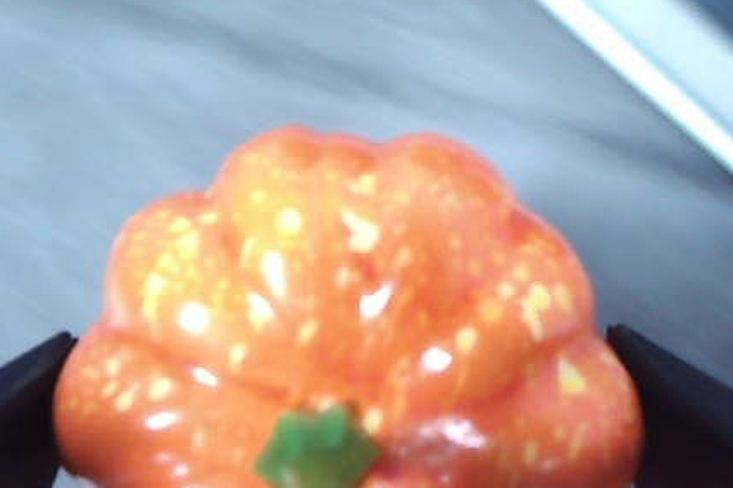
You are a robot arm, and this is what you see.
(1) Estimate the distance between the camera and the green stem @ (321, 464). No need to be exact.
Solution: 9 centimeters.
